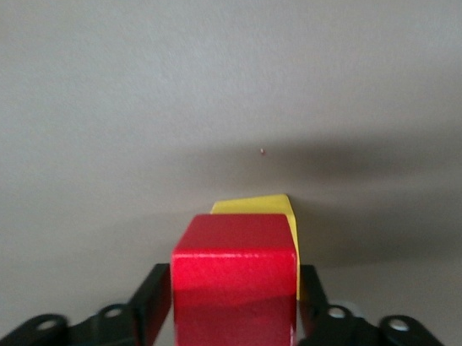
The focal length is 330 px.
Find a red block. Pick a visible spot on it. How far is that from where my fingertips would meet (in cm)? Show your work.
Where the fingertips would meet: at (234, 280), depth ~ 16.4 cm
Red block: at (234, 262), depth ~ 13.2 cm
Ahead = object depth - fingertip depth = 13.2 - 16.4 = -3.2 cm
Right of the fingertips ~ 0.2 cm
Down from the fingertips ~ -2.0 cm
Straight-line distance = sqrt(ahead**2 + right**2 + down**2) = sqrt((-3.2)**2 + 0.2**2 + (-2.0)**2) = 3.8 cm
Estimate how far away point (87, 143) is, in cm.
21.9
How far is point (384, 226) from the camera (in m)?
0.23
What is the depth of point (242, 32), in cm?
20.8
